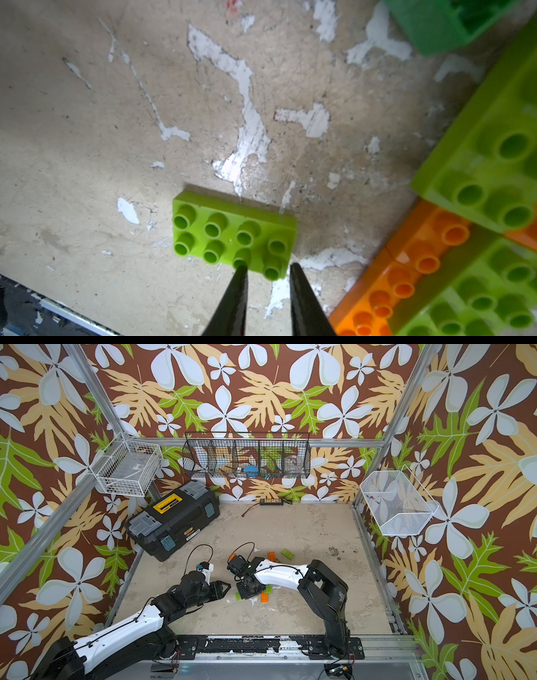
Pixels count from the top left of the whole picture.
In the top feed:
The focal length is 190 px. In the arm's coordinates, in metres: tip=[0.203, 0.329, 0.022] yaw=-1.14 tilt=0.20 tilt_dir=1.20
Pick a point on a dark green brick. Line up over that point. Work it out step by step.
Dark green brick: pixel (436, 26)
Where the gripper would land: (268, 275)
Offset right in the image ≈ 0.047 m
Offset up in the image ≈ 0.096 m
Image right, in the arm's axes = (cos(yaw), sin(yaw)) = (cos(-1.14), sin(-1.14)) = (0.418, -0.909)
Image up, in the arm's axes = (-sin(yaw), cos(yaw)) = (0.909, 0.418)
Move = offset right × image right + offset up × image up = 0.047 × (0.418, -0.909) + 0.096 × (0.909, 0.418) = (0.107, -0.003) m
Target = tip + move = (0.203, 0.329) + (0.107, -0.003) = (0.310, 0.326) m
Distance to move = √(0.107² + (-0.003)²) = 0.107 m
Already lined up (within 0.02 m)? 0.107 ≥ 0.02, so no
